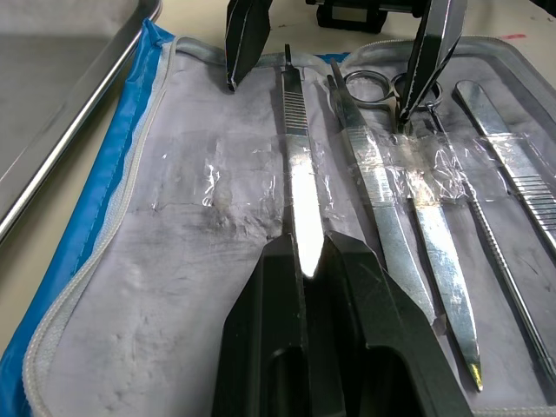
Question: How far does the point at (158, 29) lie from the point of view of this shot, in millimeters?
Answer: Roughly 158 mm from the viewpoint.

Question: Depth of the point at (317, 77) from the viewer, in millimeters?
Answer: 157 mm, roughly.

Question: Guess how far the point at (182, 107) is from the lens. Use millimeters.
Answer: Maybe 143 mm.

Question: Camera distance of the point at (195, 250), in millimeters?
Answer: 102 mm or so.

